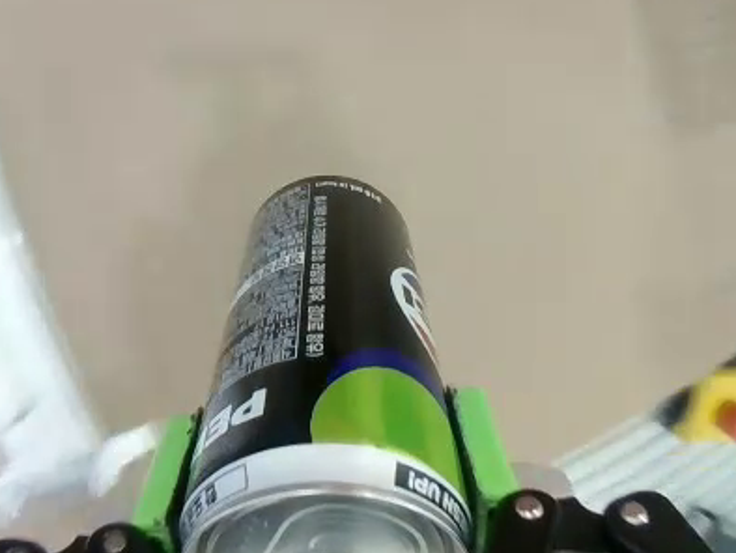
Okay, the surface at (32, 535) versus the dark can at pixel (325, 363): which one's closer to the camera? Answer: dark can at pixel (325, 363)
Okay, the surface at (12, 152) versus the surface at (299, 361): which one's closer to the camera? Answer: surface at (299, 361)
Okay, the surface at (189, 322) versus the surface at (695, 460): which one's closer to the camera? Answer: surface at (189, 322)
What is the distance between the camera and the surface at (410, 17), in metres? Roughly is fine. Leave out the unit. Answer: 0.40
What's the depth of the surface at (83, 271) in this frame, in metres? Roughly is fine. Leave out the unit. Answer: 0.39
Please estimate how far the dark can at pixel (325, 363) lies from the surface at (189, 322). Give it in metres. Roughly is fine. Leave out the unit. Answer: 0.31
